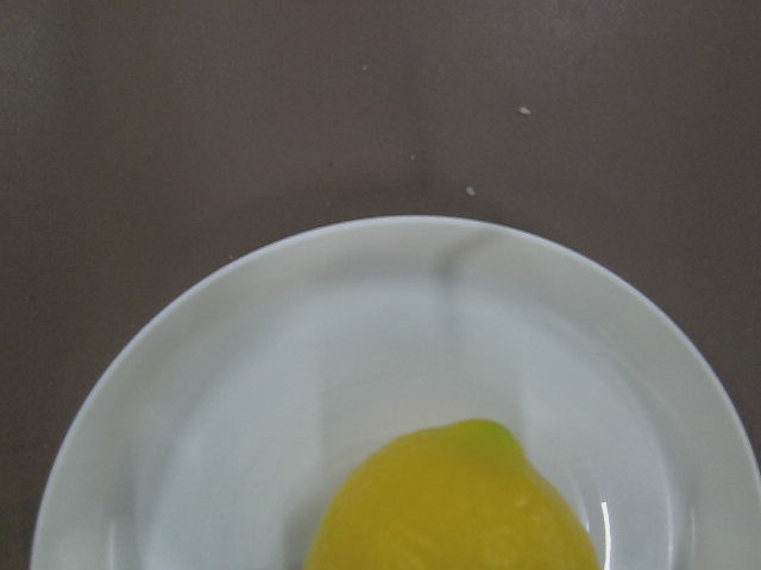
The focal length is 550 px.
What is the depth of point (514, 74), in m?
0.158
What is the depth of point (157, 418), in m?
0.144
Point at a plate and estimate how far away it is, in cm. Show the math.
Position in the image: (227, 379)
Opposite edges: (90, 393), (725, 393)
Span in pixels = 725 − 90 = 635 px
True span ≈ 16.0 cm
Distance = focal length × true span ÷ span in pixels = 550 × 16.0 ÷ 635 = 13.9 cm
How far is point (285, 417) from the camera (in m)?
0.151
